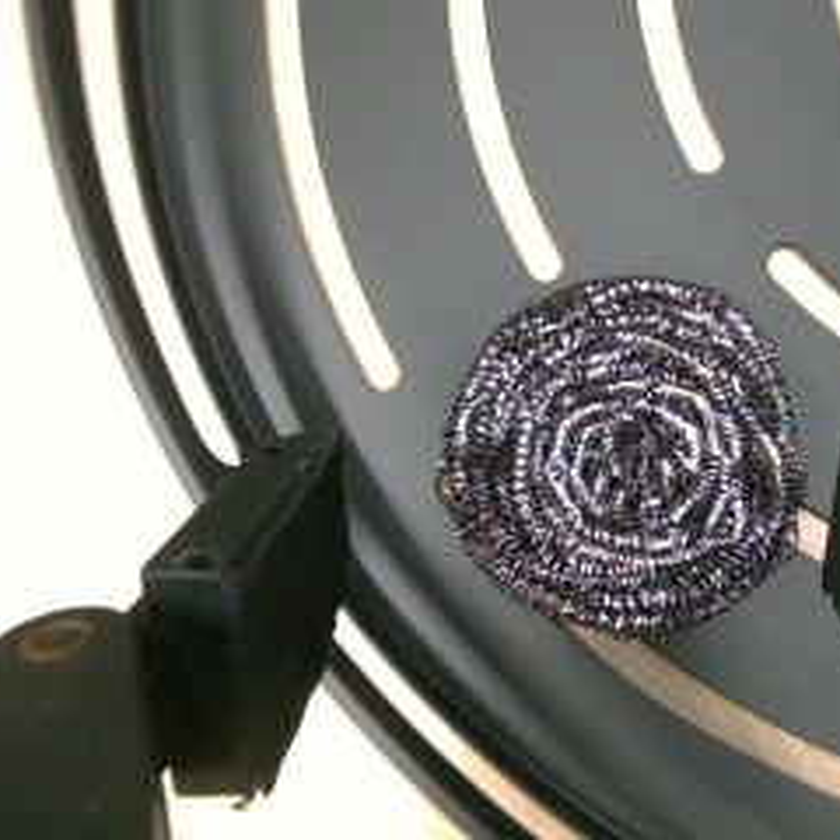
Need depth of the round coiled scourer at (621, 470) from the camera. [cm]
around 11.8 centimeters
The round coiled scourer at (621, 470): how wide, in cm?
around 5.5 centimeters
